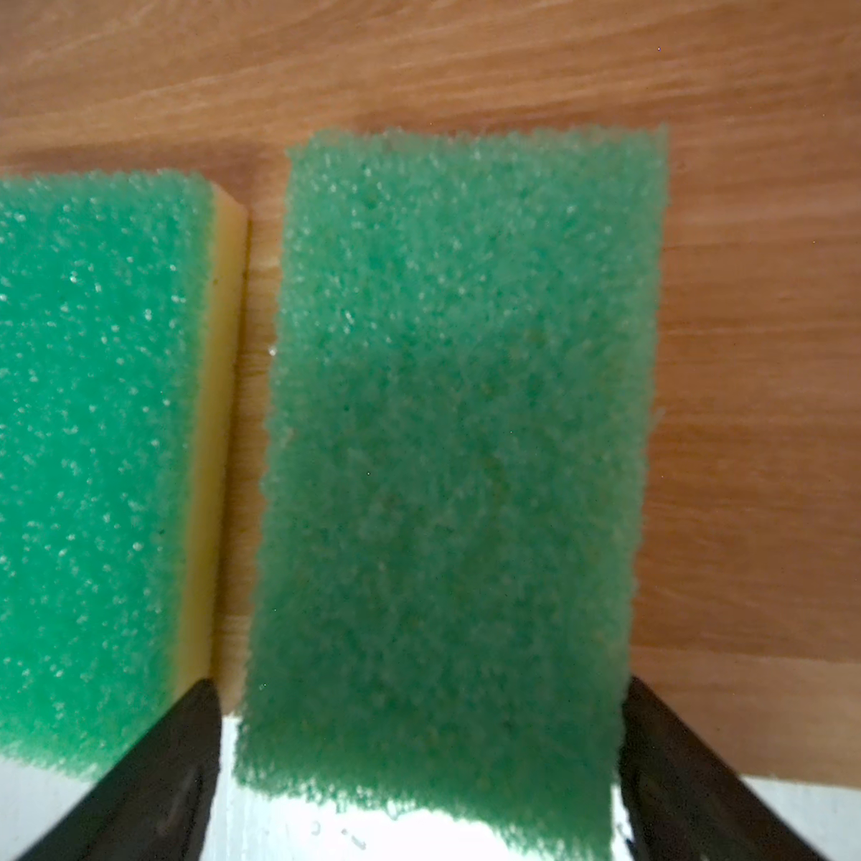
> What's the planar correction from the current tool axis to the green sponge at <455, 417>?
right 0.7 cm, up 5.2 cm
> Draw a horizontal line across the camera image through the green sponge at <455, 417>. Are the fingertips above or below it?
below
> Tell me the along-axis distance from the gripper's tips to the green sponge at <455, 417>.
1.2 cm
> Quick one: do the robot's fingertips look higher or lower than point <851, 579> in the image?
lower
